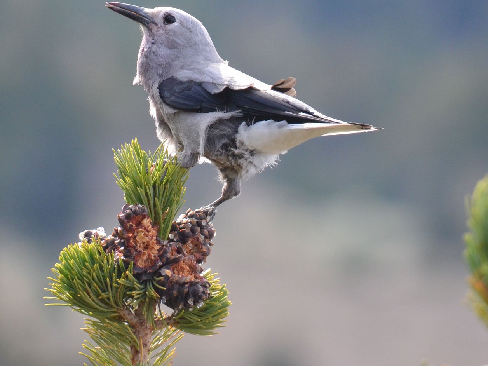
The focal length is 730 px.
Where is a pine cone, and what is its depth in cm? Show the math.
Location: (139, 240)
Edge pixels: (128, 204), (150, 278)
Size in the image = sqrt((150 - 128)^2 + (278 - 204)^2) = 77 px
Actual size: about 6.8 cm
Distance = focal length * actual size / size in the image = 730 * 6.8 / 77 = 64.5 cm
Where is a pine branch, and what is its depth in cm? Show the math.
Location: (143, 269)
Edge pixels: (128, 364), (162, 148)
Size in the image = sqrt((162 - 128)^2 + (364 - 148)^2) = 219 px
Actual size: about 19.2 cm
Distance = focal length * actual size / size in the image = 730 * 19.2 / 219 = 64.0 cm
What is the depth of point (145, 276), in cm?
63.3
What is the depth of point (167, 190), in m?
0.686
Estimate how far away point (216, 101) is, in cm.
95.0
